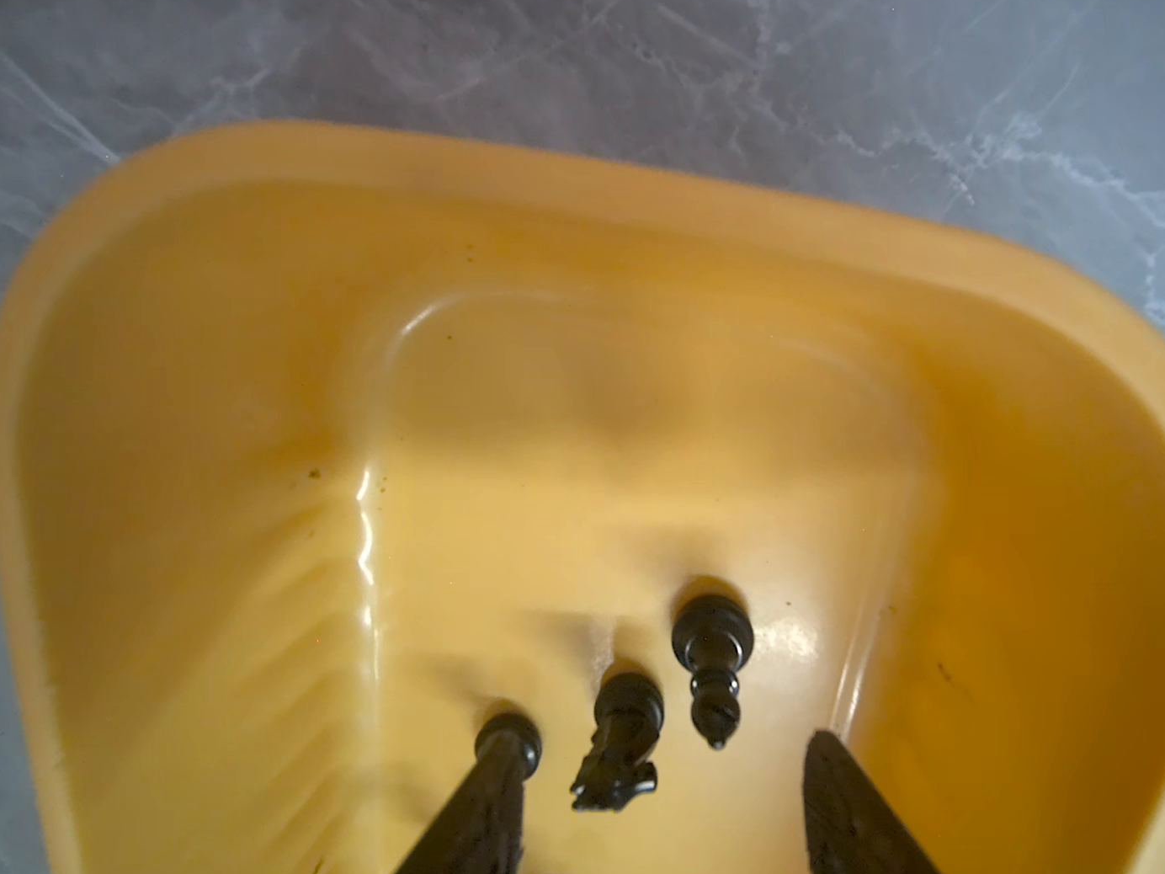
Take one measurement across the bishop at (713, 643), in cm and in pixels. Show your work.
Actual size ≈ 3.1 cm
Edges: (700, 594), (737, 727)
Size in the image = √((737 - 700)² + (727 - 594)²) = 138 px
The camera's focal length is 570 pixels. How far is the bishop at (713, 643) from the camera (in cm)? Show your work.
Depth = focal length · actual size / size in the image = 570 · 3.1 / 138 = 12.8 cm
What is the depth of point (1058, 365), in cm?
6.7
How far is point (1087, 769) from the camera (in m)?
0.08
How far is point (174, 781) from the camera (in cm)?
10.7
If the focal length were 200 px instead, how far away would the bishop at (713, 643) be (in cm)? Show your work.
Depth = focal length · actual size / size in the image = 200 · 3.1 / 138 = 4.5 cm
